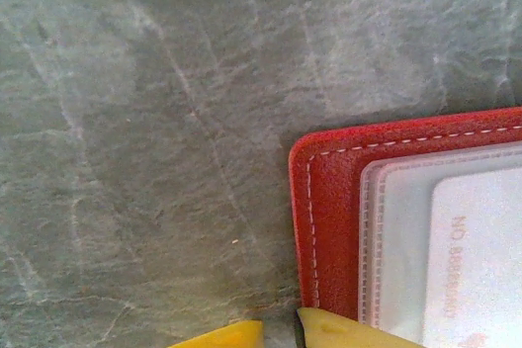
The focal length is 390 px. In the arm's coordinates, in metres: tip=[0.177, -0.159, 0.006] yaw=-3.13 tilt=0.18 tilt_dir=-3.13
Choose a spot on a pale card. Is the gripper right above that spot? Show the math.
Pale card: pixel (506, 271)
Spot straight below the gripper: (279, 326)
Error right in the picture ≈ 0.051 m
Error up in the picture ≈ 0.014 m
Picture right, in the arm's axes = (cos(yaw), sin(yaw)) = (cos(-3.13), sin(-3.13)) = (-1.000, -0.012)
Picture up, in the arm's axes = (-sin(yaw), cos(yaw)) = (0.012, -1.000)
Move = error right · picture right + error up · picture up = 0.051 · (-1.000, -0.012) + 0.014 · (0.012, -1.000) = (-0.051, -0.015) m
New position = tip + move = (0.177, -0.159) + (-0.051, -0.015) = (0.126, -0.174) m
Distance to move = √((-0.051)² + (-0.015)²) = 0.053 m
Lined up (within 0.02 m)? 0.053 ≥ 0.02, so no
